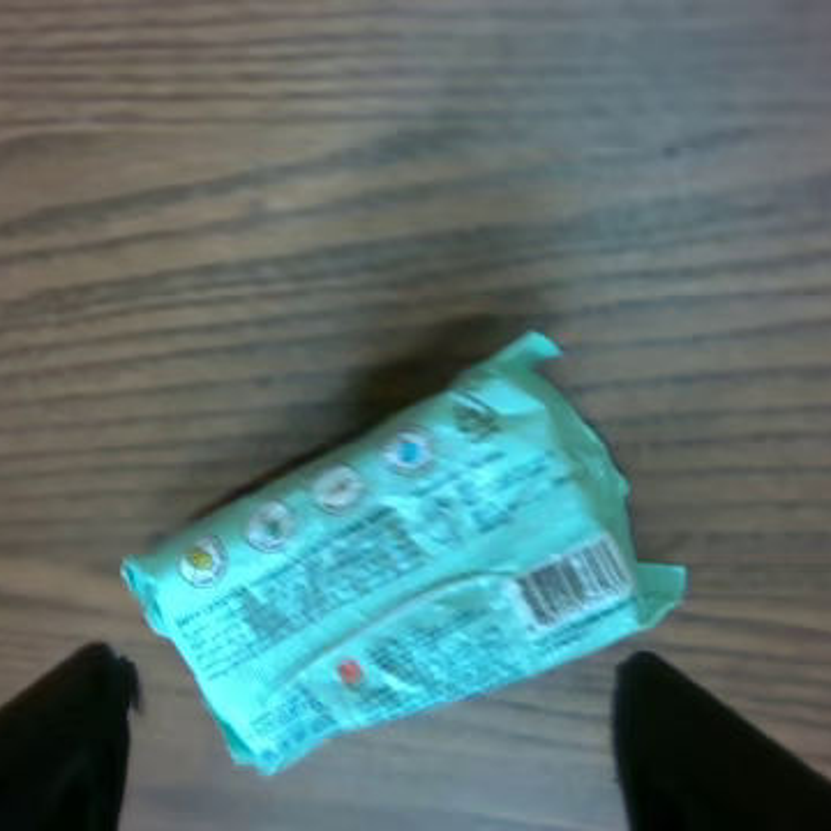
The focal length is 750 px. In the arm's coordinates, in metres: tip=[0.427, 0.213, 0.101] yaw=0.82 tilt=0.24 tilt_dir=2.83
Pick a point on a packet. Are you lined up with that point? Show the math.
Packet: at (421, 573)
Where the gripper would land: (429, 486)
Gap right in the image ≈ -0.002 m
Gap up in the image ≈ -0.023 m
Image right, in the arm's axes = (cos(yaw), sin(yaw)) = (cos(0.82), sin(0.82)) = (0.682, 0.731)
Image up, in the arm's axes = (-sin(yaw), cos(yaw)) = (-0.731, 0.682)
Move = gap right × image right + gap up × image up = -0.002 × (0.682, 0.731) + (-0.023) × (-0.731, 0.682) = (0.015, -0.017) m
Goal = tip + move = (0.427, 0.213) + (0.015, -0.017) = (0.442, 0.196) m
Length of the move = √(0.015² + (-0.017)²) = 0.023 m
Lined up (within 0.02 m)? 0.023 ≥ 0.02, so no
